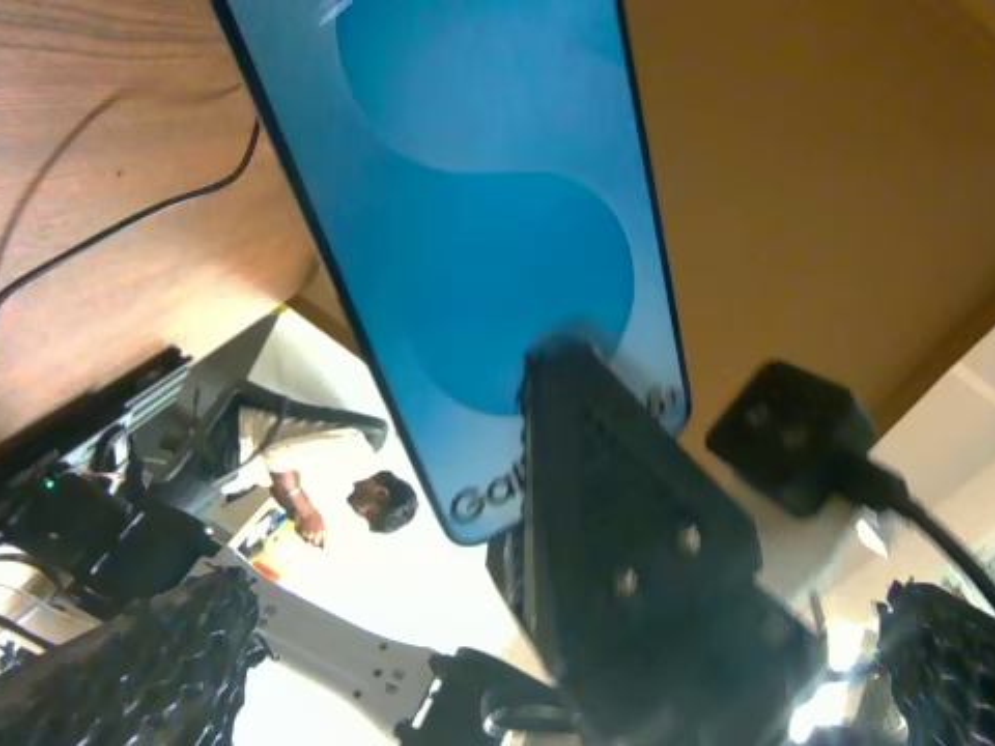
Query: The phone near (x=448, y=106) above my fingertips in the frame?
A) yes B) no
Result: A)
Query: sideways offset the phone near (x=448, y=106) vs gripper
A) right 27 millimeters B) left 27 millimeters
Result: B)
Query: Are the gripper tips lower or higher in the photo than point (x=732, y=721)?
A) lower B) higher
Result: B)
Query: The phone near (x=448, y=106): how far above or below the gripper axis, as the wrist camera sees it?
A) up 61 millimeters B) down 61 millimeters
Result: A)
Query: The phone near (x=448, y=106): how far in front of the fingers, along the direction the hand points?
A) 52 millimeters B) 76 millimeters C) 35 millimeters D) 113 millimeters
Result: B)
